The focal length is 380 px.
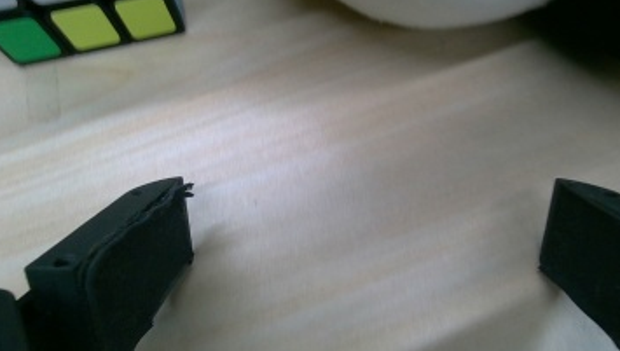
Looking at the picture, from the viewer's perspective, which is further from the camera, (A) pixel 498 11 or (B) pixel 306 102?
(B) pixel 306 102

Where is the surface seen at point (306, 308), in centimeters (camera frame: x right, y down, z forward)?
(-0.1, 3.3, 9.6)

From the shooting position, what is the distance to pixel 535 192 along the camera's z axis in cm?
10.4

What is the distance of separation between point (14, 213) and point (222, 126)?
6.2 cm

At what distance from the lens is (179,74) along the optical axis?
12.7 centimetres

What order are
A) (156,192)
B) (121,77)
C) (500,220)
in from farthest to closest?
1. (121,77)
2. (500,220)
3. (156,192)

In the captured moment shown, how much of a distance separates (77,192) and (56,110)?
0.031 m

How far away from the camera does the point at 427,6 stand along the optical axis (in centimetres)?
9.4

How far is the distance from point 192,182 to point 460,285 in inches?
3.08

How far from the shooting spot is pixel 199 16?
13.7 cm

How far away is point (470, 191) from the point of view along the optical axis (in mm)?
105

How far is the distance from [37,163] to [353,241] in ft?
0.314

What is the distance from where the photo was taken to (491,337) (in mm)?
90

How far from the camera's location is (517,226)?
0.101 meters

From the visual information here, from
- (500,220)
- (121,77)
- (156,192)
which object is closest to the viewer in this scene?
(156,192)

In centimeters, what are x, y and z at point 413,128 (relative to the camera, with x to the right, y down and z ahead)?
(3.2, -1.4, 11.4)

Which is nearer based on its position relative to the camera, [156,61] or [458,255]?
[458,255]

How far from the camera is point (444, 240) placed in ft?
0.329

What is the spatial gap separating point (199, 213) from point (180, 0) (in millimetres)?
78

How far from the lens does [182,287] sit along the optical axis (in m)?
0.100

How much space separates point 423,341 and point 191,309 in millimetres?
58

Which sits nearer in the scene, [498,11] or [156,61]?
[498,11]

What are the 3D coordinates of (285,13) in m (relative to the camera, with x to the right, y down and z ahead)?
(-0.009, -0.058, 0.136)
